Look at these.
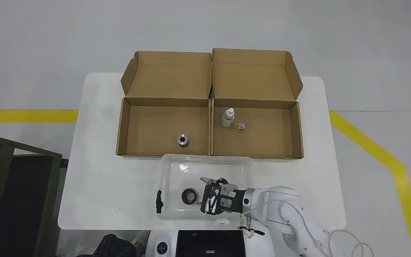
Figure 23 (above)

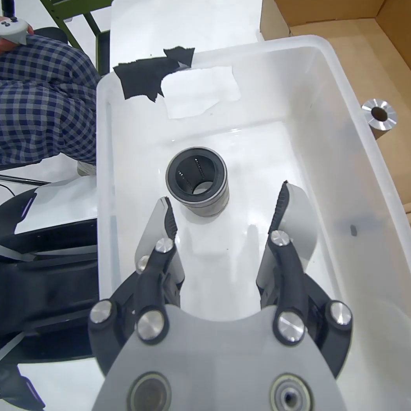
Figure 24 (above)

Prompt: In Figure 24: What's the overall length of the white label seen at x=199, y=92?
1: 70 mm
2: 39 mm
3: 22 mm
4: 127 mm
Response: 1: 70 mm

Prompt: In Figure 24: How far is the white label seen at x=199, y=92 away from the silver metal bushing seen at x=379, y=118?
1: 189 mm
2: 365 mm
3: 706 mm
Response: 1: 189 mm

